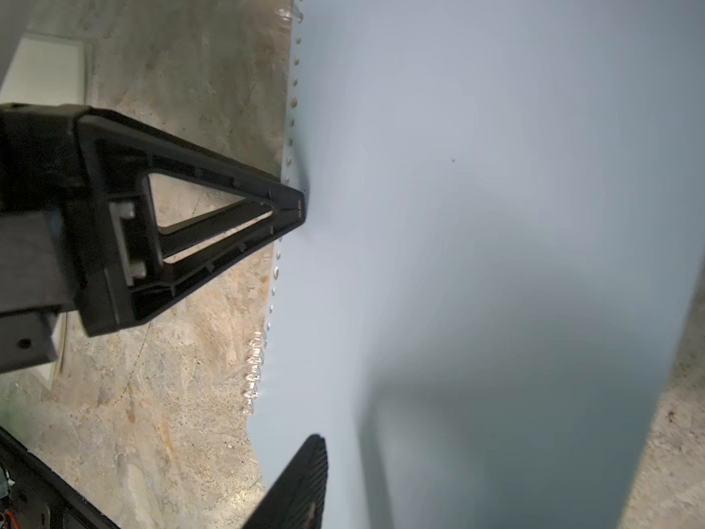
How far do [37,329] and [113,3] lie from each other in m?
0.25

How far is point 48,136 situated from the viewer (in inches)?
4.60

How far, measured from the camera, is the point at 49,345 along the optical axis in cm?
12.2

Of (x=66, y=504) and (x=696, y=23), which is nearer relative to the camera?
(x=696, y=23)

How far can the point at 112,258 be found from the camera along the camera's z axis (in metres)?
0.13

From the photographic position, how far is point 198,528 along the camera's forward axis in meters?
0.26

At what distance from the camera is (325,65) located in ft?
0.58

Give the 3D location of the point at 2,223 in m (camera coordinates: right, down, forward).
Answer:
(-0.100, -0.011, 0.113)

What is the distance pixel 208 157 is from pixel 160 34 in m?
0.15

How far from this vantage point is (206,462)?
0.25 metres

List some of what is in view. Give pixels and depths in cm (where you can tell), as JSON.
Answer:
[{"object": "black triangle", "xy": [298, 207], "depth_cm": 17.8}, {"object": "cover", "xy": [511, 228]}]

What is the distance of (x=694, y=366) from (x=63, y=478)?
47.1 cm

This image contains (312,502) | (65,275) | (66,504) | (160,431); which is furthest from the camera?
(66,504)

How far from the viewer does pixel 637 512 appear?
120 mm

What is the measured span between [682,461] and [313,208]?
190 mm

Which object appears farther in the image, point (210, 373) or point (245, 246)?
point (210, 373)

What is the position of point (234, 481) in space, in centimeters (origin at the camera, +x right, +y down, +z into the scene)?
(-7.5, 13.3, 23.4)

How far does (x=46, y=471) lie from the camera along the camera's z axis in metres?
0.35
